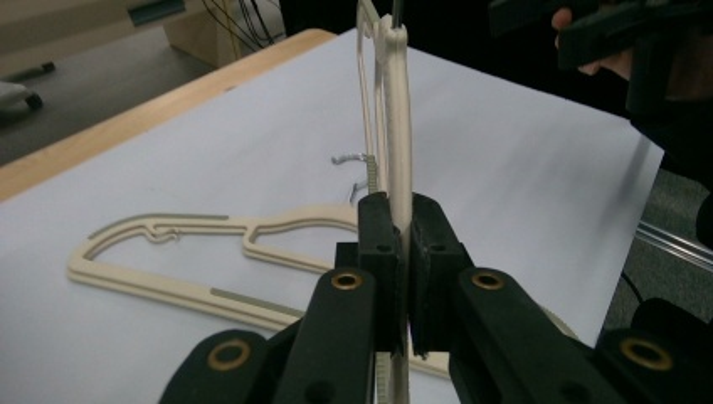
Question: Ranking the spot at <580, 175> and the spot at <158, 292> by distance from the camera, which comes out farther?
Answer: the spot at <580, 175>

Question: The spot at <69, 27> or the spot at <49, 209>: which one is farther away from the camera?
Answer: the spot at <69, 27>

Question: What distance separates the spot at <100, 91> from the camera in inches?
Answer: 63.1 in

Question: Checking: how far is the spot at <158, 292> from the spot at <611, 271> in inches?
Answer: 14.7 in

